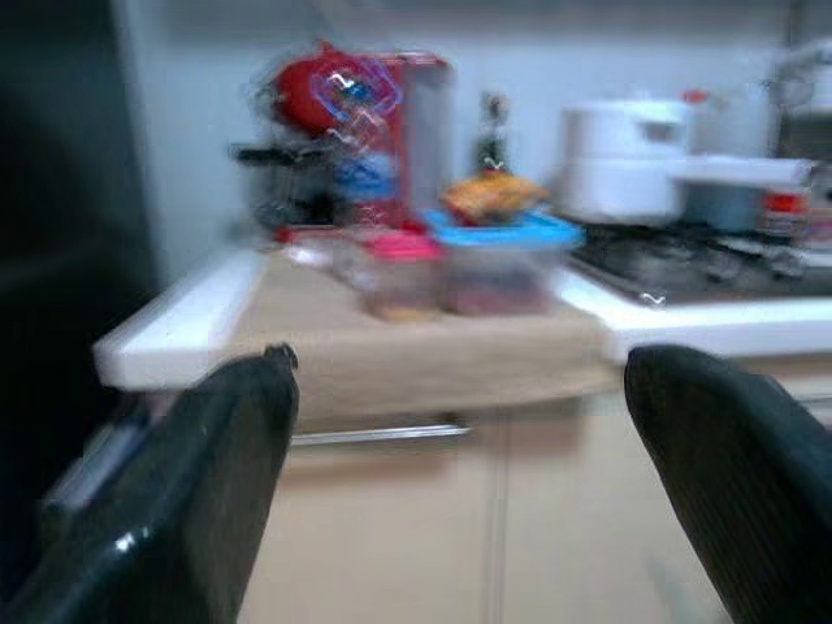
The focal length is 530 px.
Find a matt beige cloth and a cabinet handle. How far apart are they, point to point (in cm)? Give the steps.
Matt beige cloth: at (365, 364), depth ≈ 44.7 cm
Cabinet handle: at (446, 429), depth ≈ 48.0 cm
Difference in the image plane ≈ 9.3 cm
Depth difference = 48.0 - 44.7 = 3.3 cm
Distance = √(difference in the image plane² + depth difference²) = √(9.3² + 3.3²) = 9.9 cm
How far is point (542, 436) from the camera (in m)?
0.51
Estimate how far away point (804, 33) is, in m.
0.88
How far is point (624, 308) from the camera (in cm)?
52.2
